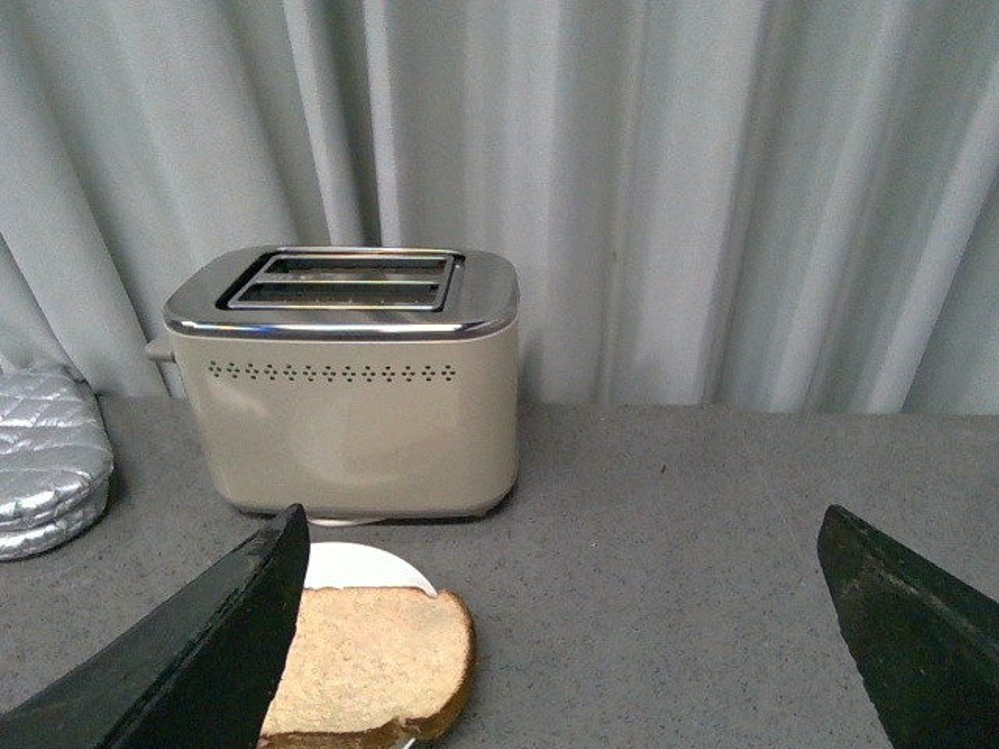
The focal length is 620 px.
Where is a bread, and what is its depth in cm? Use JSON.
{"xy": [380, 663], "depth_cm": 36.7}
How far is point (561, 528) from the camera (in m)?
0.496
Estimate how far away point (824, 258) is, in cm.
57.0
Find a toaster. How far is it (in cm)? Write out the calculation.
Pixel: (348, 373)
Endpoints: (183, 383), (515, 383)
Apparent size = 515 - 183 = 332 px
Actual size ~ 23.7 cm
Distance = focal length * actual size / apparent size = 620 * 23.7 / 332 = 44.3 cm
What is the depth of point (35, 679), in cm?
38.8
